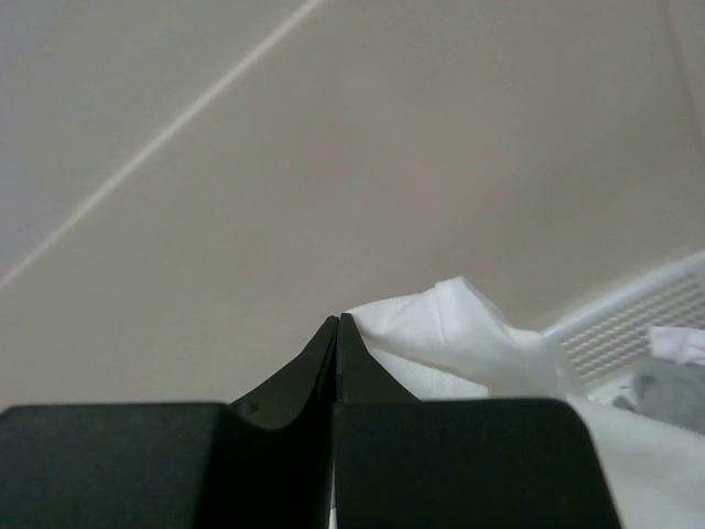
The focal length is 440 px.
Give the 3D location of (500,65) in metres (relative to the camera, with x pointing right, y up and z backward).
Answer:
(0.124, 0.171, -0.363)

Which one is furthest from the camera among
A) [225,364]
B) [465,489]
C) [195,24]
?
[225,364]

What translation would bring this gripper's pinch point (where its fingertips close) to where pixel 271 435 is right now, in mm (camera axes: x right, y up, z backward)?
(-3, 3, 107)

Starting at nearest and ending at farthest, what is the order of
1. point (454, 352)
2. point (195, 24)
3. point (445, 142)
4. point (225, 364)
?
point (454, 352), point (195, 24), point (445, 142), point (225, 364)

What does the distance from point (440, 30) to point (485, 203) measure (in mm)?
166

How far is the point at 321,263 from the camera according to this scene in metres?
0.45

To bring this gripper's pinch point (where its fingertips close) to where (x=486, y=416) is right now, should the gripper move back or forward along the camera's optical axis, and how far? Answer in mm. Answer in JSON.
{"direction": "back", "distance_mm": 116}

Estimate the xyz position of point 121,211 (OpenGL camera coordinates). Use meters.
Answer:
(-0.222, 0.055, -0.409)

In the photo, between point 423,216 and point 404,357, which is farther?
point 423,216

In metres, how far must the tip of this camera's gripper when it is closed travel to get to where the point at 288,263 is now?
0.31

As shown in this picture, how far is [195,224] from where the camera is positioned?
1.376 feet

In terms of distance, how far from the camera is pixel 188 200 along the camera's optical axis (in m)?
0.41

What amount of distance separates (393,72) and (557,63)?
141 mm

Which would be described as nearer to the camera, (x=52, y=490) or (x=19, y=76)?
(x=52, y=490)

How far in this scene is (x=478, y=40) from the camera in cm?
35.2

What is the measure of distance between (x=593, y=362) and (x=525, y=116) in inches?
12.46

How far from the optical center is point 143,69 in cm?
35.2

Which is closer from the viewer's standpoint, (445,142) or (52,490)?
(52,490)

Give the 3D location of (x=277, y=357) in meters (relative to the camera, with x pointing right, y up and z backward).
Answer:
(-0.093, -0.107, -0.519)

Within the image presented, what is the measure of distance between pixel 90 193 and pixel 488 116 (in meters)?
0.37

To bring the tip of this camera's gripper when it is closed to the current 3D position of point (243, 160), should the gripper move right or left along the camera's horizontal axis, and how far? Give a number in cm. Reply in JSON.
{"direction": "left", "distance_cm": 9.5}

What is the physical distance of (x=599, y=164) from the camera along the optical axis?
421 mm

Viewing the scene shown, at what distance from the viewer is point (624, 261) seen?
48.9 cm

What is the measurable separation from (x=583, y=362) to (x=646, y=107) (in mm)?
293

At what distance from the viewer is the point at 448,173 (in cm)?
41.2

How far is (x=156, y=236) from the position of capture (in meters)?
0.42

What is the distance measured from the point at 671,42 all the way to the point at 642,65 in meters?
0.03
